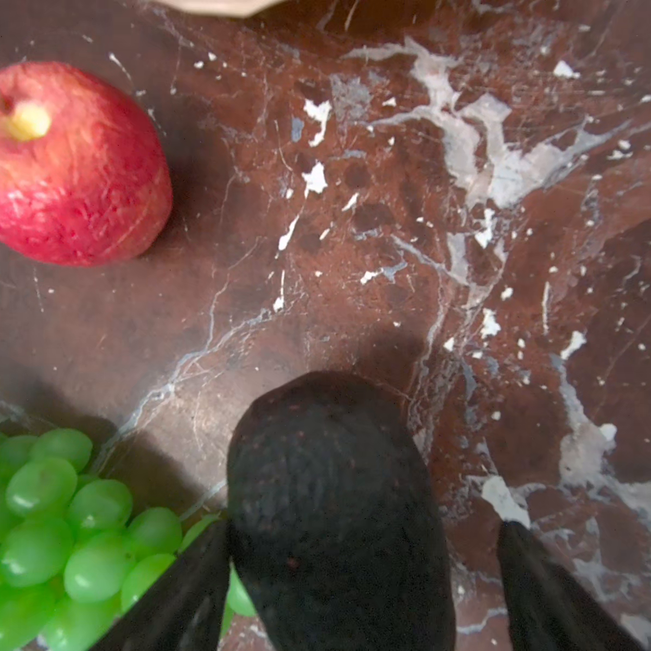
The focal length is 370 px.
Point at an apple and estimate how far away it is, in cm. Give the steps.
Position in the image: (61, 177)
Opposite edges: (15, 250), (109, 85)
Size in the image = √((109 - 15)² + (250 - 85)²) = 190 px
Physical size ≈ 5.4 cm
Distance from the camera = focal length · physical size / size in the image = 370 · 5.4 / 190 = 10.5 cm
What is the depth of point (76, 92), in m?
0.104
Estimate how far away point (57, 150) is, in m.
0.100
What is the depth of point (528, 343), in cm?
12.8
